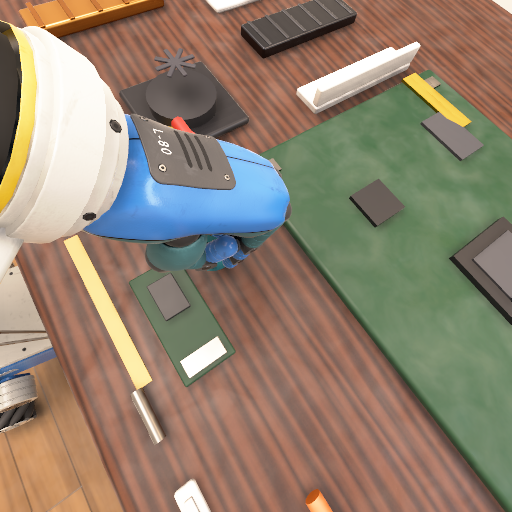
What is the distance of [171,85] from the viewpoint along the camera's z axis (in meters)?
0.364

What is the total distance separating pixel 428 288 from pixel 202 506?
314 millimetres

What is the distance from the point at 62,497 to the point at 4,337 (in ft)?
1.846

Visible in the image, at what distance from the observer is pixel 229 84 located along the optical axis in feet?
1.376

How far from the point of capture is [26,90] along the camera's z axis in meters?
0.064

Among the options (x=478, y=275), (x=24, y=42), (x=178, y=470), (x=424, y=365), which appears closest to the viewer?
(x=24, y=42)

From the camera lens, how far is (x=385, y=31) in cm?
49.6

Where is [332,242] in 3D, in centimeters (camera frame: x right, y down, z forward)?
(9.2, -1.6, 31.9)

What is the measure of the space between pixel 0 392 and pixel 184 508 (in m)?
0.714

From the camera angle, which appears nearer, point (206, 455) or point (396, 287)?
point (206, 455)

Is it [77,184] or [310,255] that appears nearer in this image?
[77,184]

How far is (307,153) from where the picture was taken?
0.363 meters

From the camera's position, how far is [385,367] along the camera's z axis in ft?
0.948

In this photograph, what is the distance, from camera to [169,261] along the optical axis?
13.6 centimetres

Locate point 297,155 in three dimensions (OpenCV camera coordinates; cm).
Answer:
(5.6, -13.6, 36.0)

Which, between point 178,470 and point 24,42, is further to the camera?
point 178,470

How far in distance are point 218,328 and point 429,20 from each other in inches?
27.44

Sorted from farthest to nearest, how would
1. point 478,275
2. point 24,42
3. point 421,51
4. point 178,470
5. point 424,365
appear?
point 421,51 > point 478,275 > point 424,365 > point 178,470 > point 24,42

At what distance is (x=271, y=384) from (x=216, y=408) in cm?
5.9

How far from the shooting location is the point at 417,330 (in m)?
0.289

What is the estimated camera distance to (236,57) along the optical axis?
1.450 feet

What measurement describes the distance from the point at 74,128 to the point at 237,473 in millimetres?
296

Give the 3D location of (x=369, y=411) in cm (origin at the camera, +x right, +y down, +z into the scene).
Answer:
(11.6, 15.9, 27.3)
